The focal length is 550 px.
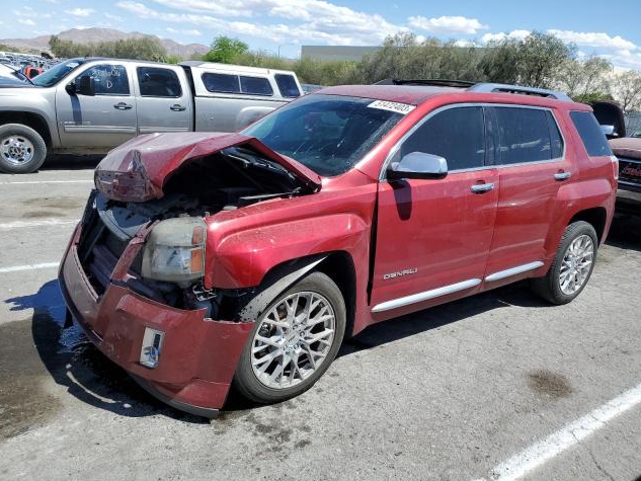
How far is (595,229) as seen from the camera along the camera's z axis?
556 centimetres

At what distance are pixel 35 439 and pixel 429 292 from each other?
101 inches

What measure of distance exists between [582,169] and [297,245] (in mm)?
3257

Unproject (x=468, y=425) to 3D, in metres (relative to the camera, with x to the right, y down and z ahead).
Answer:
(0.86, 1.08, 3.20)

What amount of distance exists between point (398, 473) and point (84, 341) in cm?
225

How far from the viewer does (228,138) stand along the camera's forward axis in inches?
120

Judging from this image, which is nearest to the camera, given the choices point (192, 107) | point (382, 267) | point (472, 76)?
point (382, 267)

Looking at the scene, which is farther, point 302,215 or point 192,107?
point 192,107

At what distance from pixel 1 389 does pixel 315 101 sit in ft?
9.63

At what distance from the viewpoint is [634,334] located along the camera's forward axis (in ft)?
15.5

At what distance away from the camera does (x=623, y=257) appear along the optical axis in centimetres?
720

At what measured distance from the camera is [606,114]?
10.4 meters

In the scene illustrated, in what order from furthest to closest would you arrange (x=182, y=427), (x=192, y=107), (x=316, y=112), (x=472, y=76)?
1. (x=472, y=76)
2. (x=192, y=107)
3. (x=316, y=112)
4. (x=182, y=427)

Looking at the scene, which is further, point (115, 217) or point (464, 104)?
point (464, 104)

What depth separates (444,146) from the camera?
388 centimetres

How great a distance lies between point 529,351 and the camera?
13.9ft

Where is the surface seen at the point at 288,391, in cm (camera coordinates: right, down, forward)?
(-19, 89, 323)

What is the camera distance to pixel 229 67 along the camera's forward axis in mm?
11411

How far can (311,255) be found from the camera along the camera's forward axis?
3.14 metres

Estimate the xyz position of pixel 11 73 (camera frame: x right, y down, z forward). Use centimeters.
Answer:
(-663, -359, 1181)

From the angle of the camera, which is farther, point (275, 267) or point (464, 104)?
point (464, 104)

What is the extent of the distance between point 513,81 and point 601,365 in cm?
3904

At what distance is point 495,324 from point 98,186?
333 centimetres
